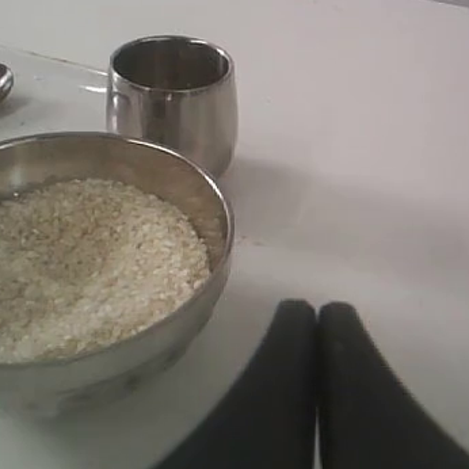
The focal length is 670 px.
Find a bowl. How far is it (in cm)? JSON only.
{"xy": [174, 328], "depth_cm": 26.0}
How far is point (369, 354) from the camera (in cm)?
9.4
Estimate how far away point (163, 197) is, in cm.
33.4
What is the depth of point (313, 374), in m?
0.090
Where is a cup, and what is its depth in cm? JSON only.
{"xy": [171, 99], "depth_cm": 36.3}
